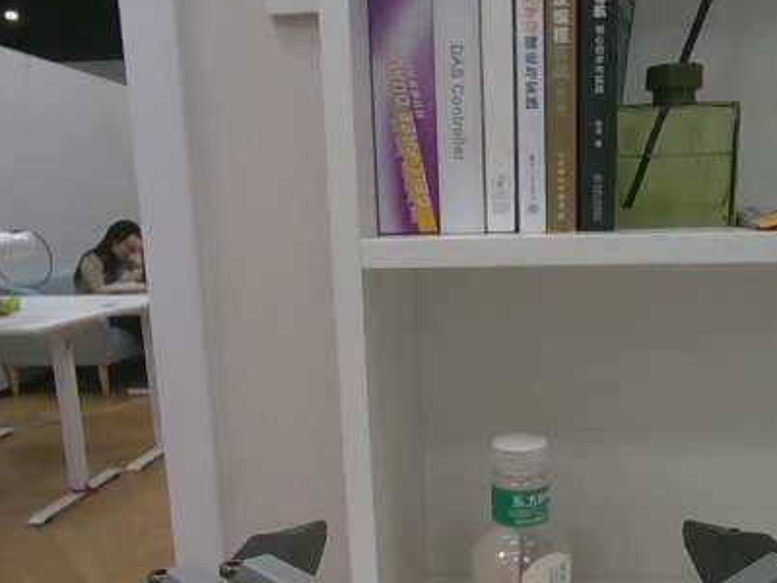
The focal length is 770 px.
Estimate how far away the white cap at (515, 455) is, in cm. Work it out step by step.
Physical span ≈ 3.7 cm
Edge pixels: (492, 455), (546, 455)
Apparent span = 546 - 492 = 54 px
Distance from the camera = focal length * physical span / apparent span = 770 * 3.7 / 54 = 52.8 cm
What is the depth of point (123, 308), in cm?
334.5
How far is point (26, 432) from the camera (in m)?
3.952
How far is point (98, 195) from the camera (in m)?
5.269
